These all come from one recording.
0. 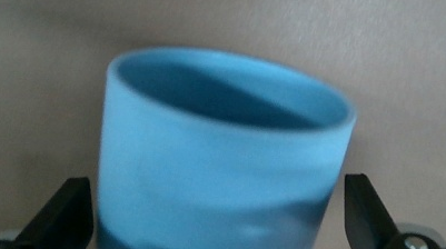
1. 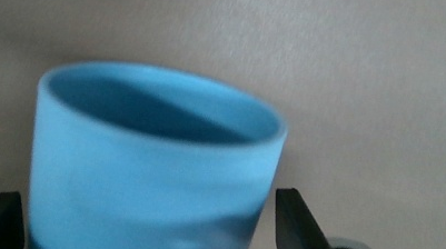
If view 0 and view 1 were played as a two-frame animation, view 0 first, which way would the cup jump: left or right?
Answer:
left
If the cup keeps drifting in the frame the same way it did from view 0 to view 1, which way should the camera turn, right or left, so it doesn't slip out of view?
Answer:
left
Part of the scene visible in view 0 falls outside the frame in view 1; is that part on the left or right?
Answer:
left
